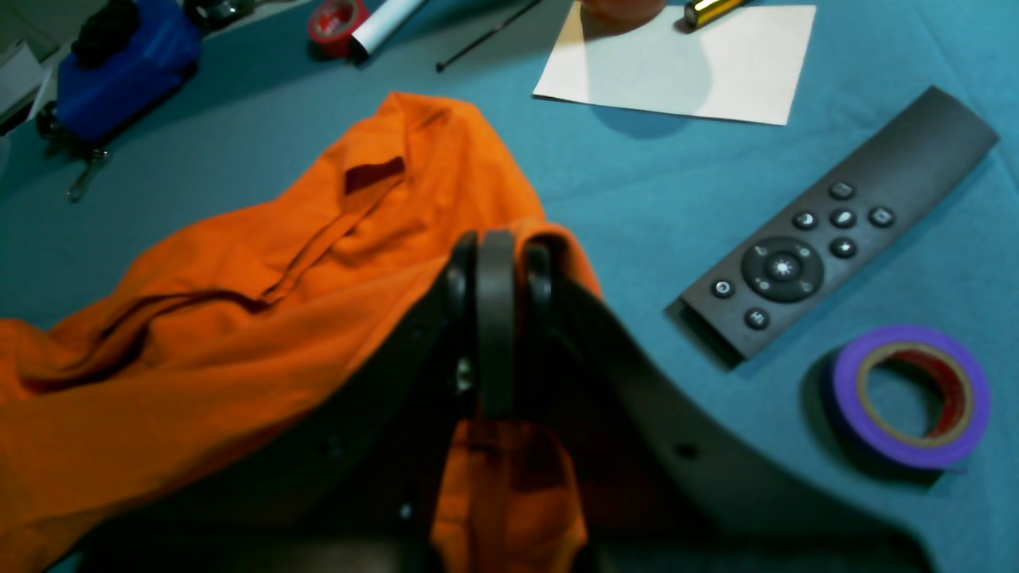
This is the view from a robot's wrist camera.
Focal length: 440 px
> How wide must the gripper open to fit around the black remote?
Around 4.0cm
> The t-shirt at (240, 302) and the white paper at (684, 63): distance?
Around 28.8cm
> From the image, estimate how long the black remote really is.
Around 15.2cm
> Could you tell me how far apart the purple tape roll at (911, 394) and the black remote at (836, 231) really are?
Around 7.0cm
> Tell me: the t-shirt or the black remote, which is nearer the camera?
The black remote
